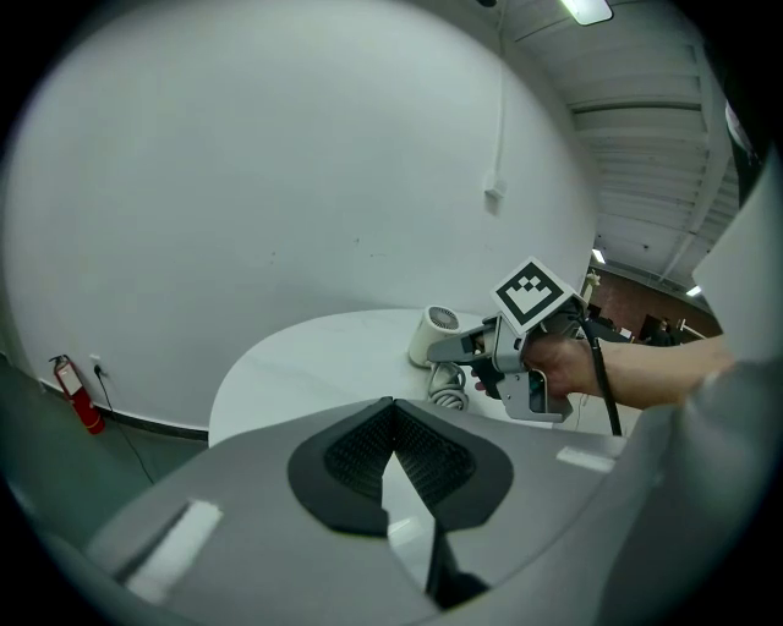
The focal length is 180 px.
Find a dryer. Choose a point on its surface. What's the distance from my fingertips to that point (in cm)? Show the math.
Where the fingertips would meet: at (405, 395), depth ≈ 11.0 cm
Dryer: at (434, 333), depth ≈ 30.4 cm
Ahead = object depth − fingertip depth = 30.4 − 11.0 = 19.4 cm
Right of the fingertips ≈ 6.3 cm
Down from the fingertips ≈ -1.5 cm
Distance = √(ahead² + right² + down²) = √(19.4² + 6.3² + (-1.5)²) = 20.5 cm
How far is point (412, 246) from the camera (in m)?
0.65
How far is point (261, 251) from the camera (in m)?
0.47
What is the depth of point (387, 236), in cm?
60.3
